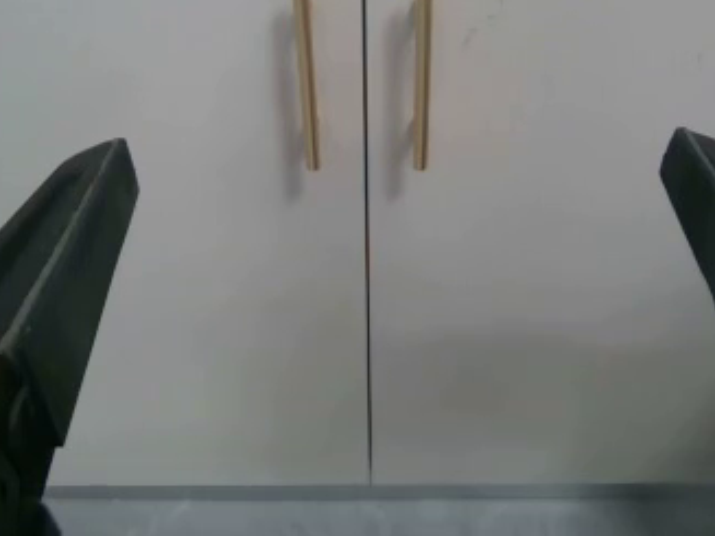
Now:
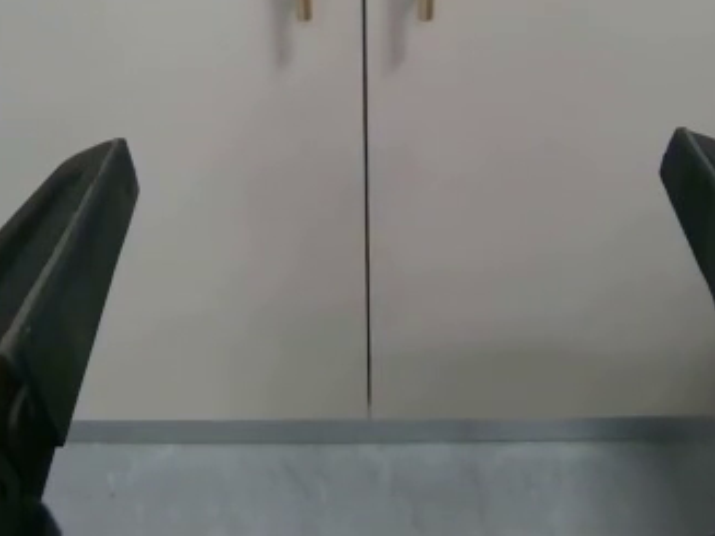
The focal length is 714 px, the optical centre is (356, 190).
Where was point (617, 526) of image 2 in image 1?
out of view
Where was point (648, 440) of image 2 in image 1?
[628, 497]
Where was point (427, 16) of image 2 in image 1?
[421, 166]
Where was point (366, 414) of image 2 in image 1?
[365, 479]
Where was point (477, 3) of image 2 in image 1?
[467, 146]
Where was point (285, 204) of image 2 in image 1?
[294, 306]
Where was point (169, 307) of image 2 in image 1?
[188, 389]
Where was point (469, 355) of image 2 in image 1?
[461, 429]
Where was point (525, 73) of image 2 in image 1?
[510, 201]
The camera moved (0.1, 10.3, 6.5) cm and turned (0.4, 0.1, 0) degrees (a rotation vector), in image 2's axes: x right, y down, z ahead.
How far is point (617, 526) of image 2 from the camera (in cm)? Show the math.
In image 1: out of view, so can't triangulate
Estimated depth ~ 77.0 cm
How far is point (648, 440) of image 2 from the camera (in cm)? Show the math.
In image 1: (628, 497)
Lens distortion: small
Without the rotation = (628, 497) rotated by (-0.4, -0.1, 0) degrees = (627, 503)
Disparity in y = 503 - 440 = 63 px
Pixels from centre = 503 - 190 = 313 px
Depth = (focal length * move down - pixels from centre * move ahead) / disparity = (714 * 10.3 - 313 * 6.5) / 63 = (7354.2 - 2034.5) / 63 = 5319.7 / 63 = 84.4 cm
